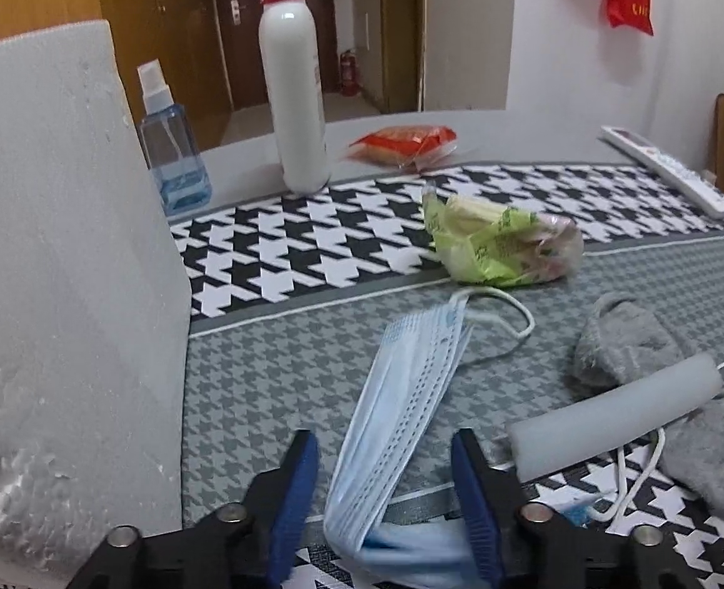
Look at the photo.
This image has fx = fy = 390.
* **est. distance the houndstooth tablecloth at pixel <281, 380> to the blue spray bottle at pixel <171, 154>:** 211mm
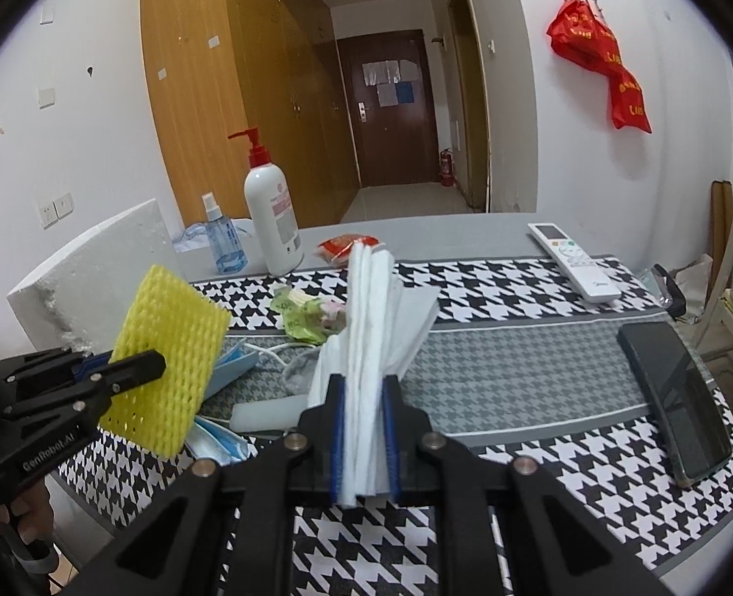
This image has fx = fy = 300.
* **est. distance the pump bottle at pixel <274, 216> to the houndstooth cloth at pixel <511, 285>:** 289mm
